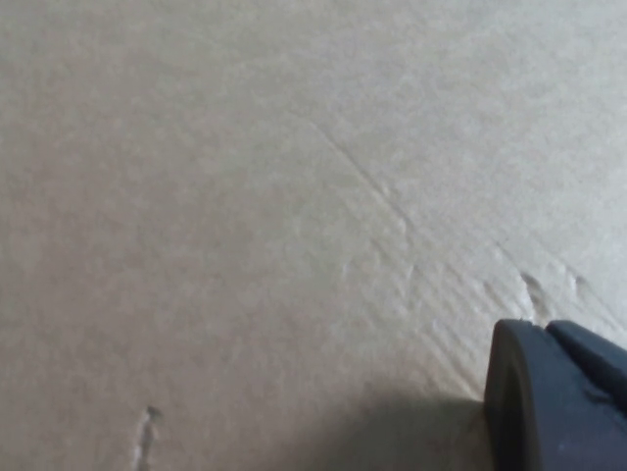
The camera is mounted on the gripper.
How much distance separates the camera from the cardboard located at (246,196)? Tell me briefly. Roughly 0.170 m from the viewpoint.
Is the spot at pixel (586,86) in front of the spot at pixel (270,354), as seen from the camera? (yes/no) No
Tell me the distance from the viewpoint to the spot at pixel (470,239). Tell me briefly. About 0.179 m.
Distance of the spot at pixel (544,352) from the lens? Tell me briefly. The spot at pixel (544,352) sits about 0.103 m away.
Any idea how far the cardboard located at (246,196) is from the spot at pixel (586,86)? Tell me briefly. Somewhere around 0.149 m.
I'm checking: the spot at pixel (553,60) further than 0.43 m from the camera? (yes/no) No
